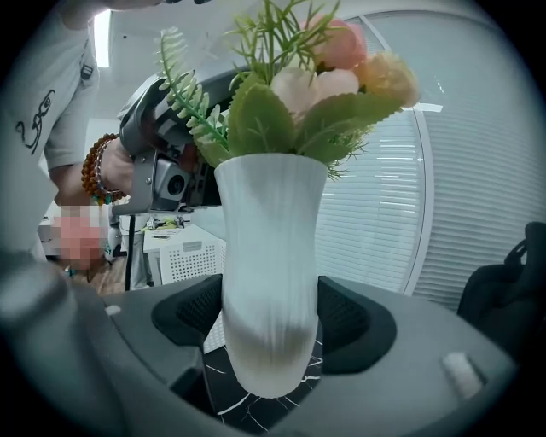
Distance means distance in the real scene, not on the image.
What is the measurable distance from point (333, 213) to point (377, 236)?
0.662 feet

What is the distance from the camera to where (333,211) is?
0.52 m

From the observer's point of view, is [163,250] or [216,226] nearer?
[163,250]

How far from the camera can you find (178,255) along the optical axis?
1.485 ft

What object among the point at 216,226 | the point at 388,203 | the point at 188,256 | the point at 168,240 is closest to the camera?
the point at 388,203

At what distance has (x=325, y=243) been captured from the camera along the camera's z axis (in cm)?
55.3

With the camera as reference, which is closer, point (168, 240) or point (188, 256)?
point (188, 256)

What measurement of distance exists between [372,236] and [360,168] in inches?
10.68

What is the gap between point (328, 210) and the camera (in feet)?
1.77

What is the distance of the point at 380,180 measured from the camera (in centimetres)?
38.9

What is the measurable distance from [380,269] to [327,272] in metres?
0.23

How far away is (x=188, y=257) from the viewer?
478 mm

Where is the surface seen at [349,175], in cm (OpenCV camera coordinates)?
(31.4, -16.6, 46.6)

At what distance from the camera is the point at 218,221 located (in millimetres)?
1231

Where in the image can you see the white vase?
(270, 247)

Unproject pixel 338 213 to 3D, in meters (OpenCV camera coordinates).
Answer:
(0.279, -0.009, 0.510)

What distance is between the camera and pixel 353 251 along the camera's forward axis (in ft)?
1.54

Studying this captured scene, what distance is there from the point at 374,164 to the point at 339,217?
254 millimetres
